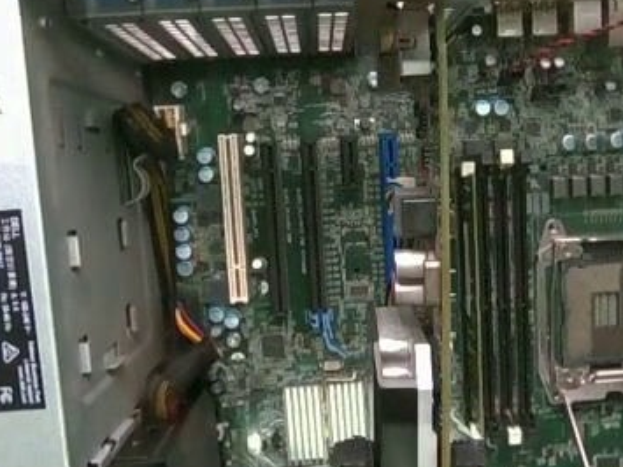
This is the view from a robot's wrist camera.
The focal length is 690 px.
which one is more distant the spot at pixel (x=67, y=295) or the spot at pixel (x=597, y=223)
spot at pixel (x=597, y=223)
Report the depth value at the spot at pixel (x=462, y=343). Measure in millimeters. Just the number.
370
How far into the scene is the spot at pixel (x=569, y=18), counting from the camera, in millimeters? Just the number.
335
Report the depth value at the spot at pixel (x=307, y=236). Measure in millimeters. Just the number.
359
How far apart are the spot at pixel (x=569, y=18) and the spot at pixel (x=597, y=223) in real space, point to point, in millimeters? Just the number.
109
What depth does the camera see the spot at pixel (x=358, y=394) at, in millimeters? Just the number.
371
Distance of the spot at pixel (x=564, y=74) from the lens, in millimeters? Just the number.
356
